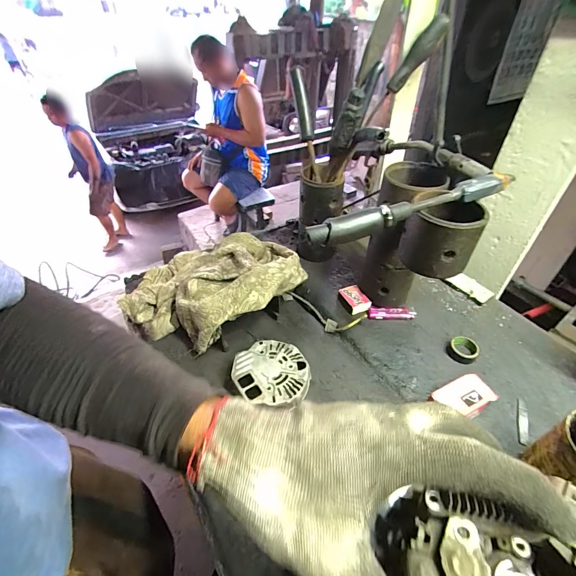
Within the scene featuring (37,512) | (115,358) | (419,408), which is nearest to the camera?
(419,408)

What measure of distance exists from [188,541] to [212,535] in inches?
34.70

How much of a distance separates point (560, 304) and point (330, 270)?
544 mm

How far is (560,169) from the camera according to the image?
22.23 inches

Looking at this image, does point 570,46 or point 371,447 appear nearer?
point 371,447

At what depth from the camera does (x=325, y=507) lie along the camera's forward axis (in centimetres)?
16.1

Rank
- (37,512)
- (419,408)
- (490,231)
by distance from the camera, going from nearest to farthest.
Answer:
(419,408)
(37,512)
(490,231)

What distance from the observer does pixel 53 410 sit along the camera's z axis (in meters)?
0.23

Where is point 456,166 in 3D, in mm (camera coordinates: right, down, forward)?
(228, -164, 445)

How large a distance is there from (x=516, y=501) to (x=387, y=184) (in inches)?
15.16

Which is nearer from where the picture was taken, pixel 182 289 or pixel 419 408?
pixel 419 408

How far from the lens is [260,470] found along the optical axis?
170 mm

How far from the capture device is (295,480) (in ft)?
0.55

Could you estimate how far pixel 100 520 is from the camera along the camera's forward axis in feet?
1.49

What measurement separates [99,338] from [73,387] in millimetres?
37

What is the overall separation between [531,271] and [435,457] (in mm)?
990

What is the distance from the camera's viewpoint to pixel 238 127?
215.6 centimetres

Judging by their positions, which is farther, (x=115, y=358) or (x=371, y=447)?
(x=115, y=358)

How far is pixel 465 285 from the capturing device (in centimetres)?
61.4

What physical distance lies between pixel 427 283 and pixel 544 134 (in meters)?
0.31

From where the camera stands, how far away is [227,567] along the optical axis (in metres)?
0.34

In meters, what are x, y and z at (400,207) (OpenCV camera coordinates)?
(0.129, -0.092, 0.378)

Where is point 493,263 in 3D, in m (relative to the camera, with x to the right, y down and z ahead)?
(0.451, -0.053, 0.725)
